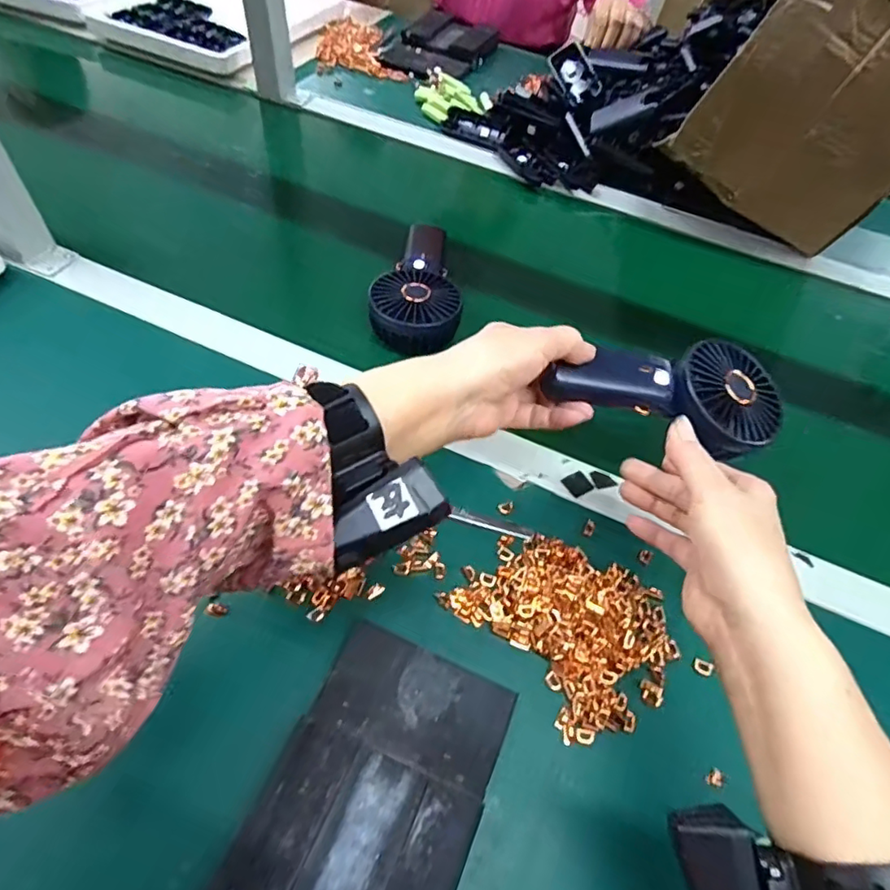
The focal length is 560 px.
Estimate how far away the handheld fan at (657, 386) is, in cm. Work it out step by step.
Opposite edges: (550, 365), (771, 443)
Real size ≈ 16.9 cm
Size in the image = √((771 - 550)² + (443 - 365)²) = 234 px
Distance from the camera = focal length · real size / size in the image = 560 · 16.9 / 234 = 40.4 cm
